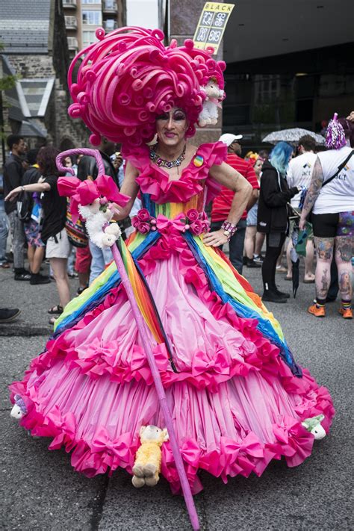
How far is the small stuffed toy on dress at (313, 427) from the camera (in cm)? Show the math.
Opposite edges: (318, 415), (318, 440)
Actual size ≈ 12.8 cm
Size in the image = 440 - 415 = 25 px
Focal length ≈ 540 px
Depth = focal length · actual size / size in the image = 540 · 12.8 / 25 = 276.5 cm
